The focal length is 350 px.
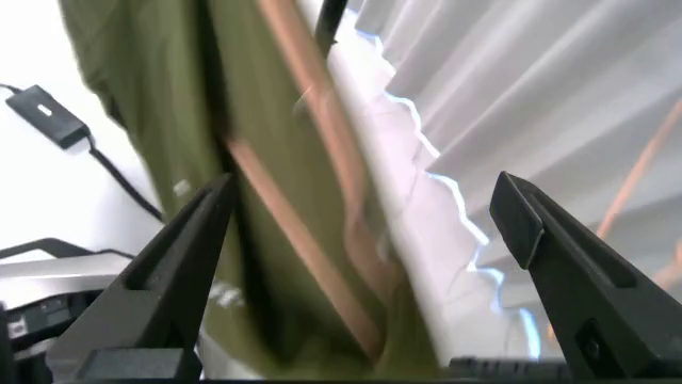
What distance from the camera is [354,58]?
1571 millimetres

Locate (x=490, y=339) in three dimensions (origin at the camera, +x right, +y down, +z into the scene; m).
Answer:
(0.534, 0.524, 1.211)

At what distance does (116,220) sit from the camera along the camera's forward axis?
3.329 feet

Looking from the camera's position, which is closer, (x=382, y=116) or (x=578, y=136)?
(x=578, y=136)

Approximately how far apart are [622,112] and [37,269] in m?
1.363

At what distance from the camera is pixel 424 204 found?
136.5 centimetres

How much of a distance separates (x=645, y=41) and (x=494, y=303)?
91.4 cm

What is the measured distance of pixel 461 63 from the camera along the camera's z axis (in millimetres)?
1250

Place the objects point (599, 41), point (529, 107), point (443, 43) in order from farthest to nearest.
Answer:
point (443, 43)
point (529, 107)
point (599, 41)

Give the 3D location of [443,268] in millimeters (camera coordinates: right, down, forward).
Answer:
(386, 284, 1276)

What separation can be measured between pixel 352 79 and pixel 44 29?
1.141 m

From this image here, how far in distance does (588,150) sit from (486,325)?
2.230ft

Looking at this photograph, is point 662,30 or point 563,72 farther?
point 563,72

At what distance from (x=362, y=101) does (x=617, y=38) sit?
0.872 m

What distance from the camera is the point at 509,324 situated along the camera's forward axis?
4.118 ft

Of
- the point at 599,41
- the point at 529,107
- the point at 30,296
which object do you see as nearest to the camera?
the point at 30,296

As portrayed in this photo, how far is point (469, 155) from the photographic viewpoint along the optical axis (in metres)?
1.296

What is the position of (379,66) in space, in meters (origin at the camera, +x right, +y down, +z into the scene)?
(0.188, -0.576, 1.601)

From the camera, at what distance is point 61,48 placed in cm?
118.8

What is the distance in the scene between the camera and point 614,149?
87.5 cm

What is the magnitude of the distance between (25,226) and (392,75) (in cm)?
141.3

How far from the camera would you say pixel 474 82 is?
1207 millimetres

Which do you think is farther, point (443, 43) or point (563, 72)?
point (443, 43)
